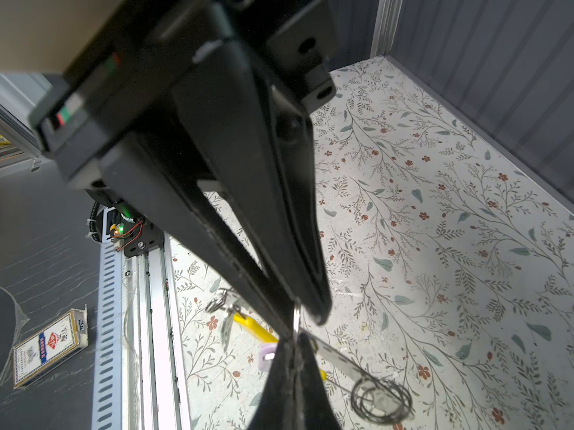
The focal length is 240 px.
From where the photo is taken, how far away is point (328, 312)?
0.090m

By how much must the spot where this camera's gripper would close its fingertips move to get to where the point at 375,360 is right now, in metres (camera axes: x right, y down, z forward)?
(0.125, 0.146, 0.249)

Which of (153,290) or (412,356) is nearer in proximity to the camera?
(412,356)

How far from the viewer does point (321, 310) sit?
85 millimetres

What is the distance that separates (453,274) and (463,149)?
0.936ft

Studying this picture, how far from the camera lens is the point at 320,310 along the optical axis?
0.279ft

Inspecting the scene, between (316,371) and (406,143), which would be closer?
(316,371)

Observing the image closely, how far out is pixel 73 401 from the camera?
36.0 cm

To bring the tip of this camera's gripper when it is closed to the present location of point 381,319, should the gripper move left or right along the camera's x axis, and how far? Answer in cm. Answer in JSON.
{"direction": "right", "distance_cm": 14.3}

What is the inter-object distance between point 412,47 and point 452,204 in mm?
489

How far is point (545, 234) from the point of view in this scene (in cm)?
40.7

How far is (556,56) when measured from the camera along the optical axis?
40.1cm

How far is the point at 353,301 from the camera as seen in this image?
38.7cm

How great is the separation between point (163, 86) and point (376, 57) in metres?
0.859

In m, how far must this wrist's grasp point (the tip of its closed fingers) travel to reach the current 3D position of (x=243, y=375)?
0.315

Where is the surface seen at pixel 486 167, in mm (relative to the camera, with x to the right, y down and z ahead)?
(419, -94, 489)

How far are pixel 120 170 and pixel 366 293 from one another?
389 millimetres

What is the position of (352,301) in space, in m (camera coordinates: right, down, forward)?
(0.106, 0.130, 0.388)

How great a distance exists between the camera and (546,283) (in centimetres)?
36.8

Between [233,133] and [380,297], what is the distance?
390 millimetres

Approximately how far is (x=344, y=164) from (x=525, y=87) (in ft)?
1.241

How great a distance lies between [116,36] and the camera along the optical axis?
6.5cm

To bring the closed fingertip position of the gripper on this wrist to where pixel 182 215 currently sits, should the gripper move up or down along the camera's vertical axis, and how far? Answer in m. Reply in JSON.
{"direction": "up", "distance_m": 0.048}

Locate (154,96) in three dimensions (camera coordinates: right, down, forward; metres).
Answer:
(-0.034, -0.029, 0.063)

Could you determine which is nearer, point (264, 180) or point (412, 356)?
point (264, 180)

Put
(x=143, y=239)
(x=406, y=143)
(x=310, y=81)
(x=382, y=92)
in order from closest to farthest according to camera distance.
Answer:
(x=310, y=81)
(x=143, y=239)
(x=406, y=143)
(x=382, y=92)

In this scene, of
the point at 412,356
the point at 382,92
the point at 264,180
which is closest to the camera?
the point at 264,180
